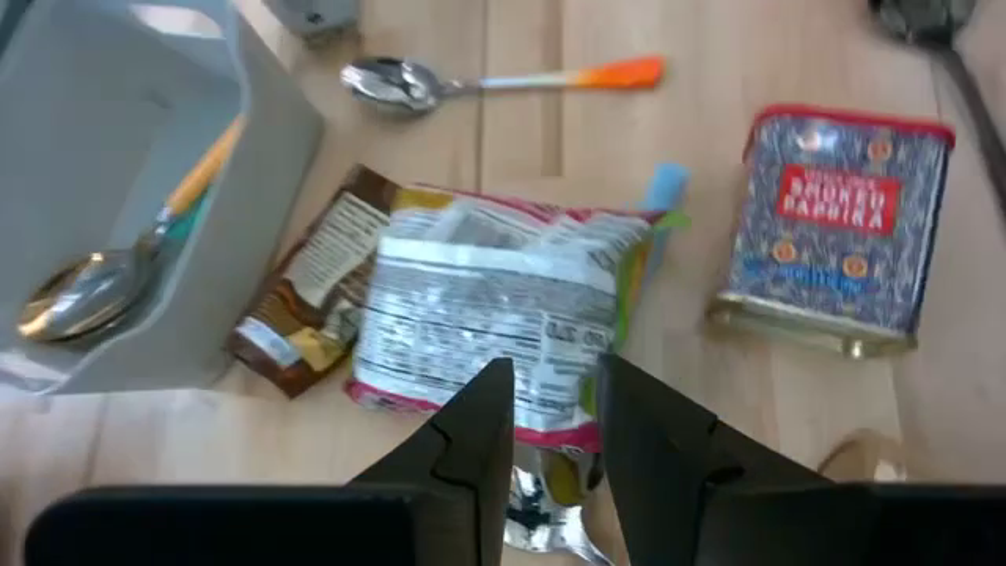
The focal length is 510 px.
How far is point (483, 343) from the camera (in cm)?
18.7
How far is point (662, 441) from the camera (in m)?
0.069
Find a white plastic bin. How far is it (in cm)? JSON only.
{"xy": [131, 76], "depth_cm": 30.6}
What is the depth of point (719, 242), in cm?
22.9
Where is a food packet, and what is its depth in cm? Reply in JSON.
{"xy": [291, 340], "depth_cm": 23.6}
